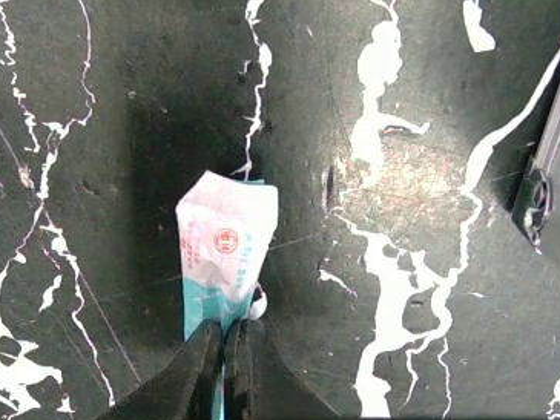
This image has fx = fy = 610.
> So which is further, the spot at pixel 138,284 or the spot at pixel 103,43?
The spot at pixel 138,284 is more distant.
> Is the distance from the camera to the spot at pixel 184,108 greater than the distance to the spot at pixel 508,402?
no
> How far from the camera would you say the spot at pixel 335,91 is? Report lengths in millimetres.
It's about 127 millimeters away.
